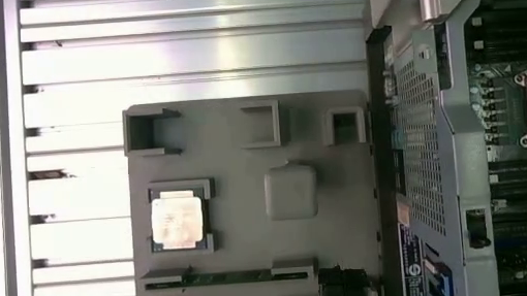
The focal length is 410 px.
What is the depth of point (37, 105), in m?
0.37
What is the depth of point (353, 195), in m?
0.37
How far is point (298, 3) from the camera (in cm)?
38.1
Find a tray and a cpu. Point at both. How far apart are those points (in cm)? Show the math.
Tray: pixel (237, 229), depth ≈ 36.5 cm
Cpu: pixel (179, 221), depth ≈ 35.0 cm
Offset in the image plane ≈ 4.8 cm
Depth offset = 36.5 - 35.0 = 1.5 cm
Total distance = sqrt(offset in the image plane^2 + depth offset^2) = sqrt(4.8^2 + 1.5^2) = 5.0 cm
